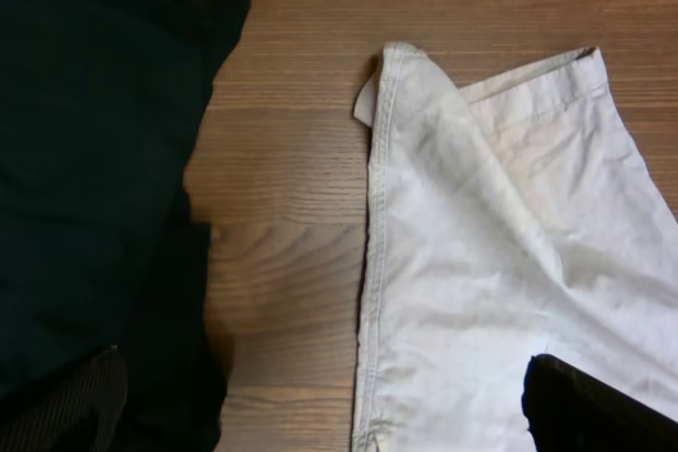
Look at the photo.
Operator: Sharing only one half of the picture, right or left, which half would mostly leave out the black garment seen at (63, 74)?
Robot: right
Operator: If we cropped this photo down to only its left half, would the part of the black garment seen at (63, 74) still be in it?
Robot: yes
